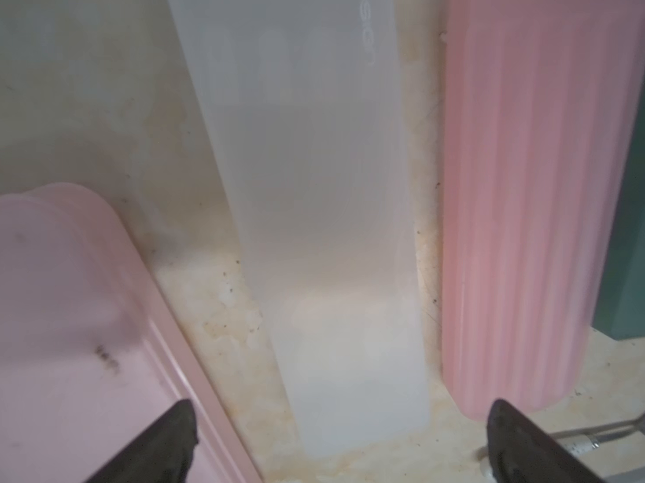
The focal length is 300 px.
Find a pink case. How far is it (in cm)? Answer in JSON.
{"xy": [552, 24], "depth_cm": 11.8}
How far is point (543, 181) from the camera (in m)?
0.141
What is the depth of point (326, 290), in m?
0.150
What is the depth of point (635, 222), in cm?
14.2
